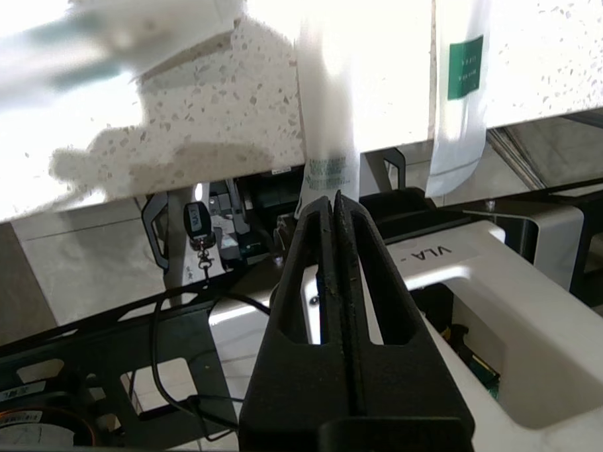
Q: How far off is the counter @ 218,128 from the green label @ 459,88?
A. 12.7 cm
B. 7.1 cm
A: A
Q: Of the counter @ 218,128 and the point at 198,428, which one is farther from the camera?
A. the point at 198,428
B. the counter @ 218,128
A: A
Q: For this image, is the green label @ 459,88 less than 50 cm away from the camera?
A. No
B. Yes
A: B
